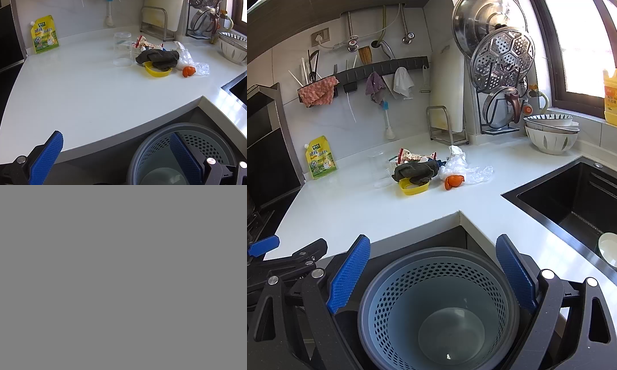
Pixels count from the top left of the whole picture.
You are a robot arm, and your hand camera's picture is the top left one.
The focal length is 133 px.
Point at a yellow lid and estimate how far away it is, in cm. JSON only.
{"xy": [157, 72], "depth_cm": 33.0}
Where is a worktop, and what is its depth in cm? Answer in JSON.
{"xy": [77, 97], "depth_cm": 28.8}
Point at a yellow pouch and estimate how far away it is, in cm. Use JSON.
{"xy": [44, 34], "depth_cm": 53.2}
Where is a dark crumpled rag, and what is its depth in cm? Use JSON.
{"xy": [157, 57], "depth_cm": 34.0}
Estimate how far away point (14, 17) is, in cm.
39.1
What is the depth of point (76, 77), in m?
0.356
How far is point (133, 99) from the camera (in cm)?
27.9
